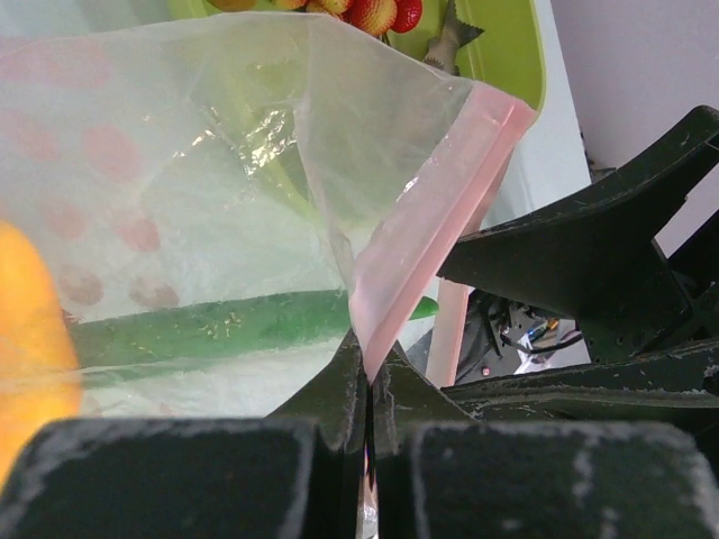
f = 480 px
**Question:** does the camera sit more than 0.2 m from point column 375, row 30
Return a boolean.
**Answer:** true

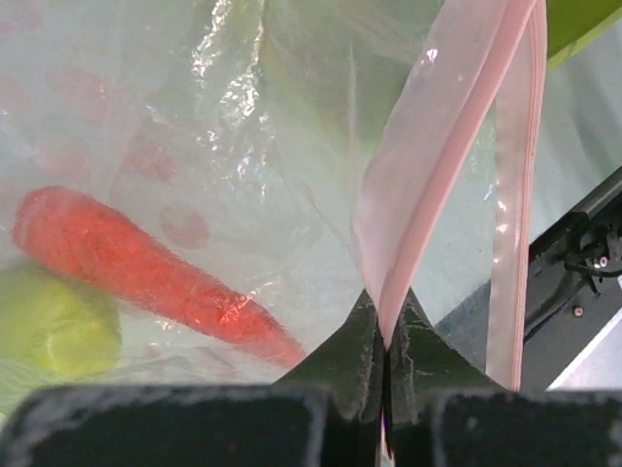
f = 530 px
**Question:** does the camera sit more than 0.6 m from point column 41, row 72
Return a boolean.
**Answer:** false

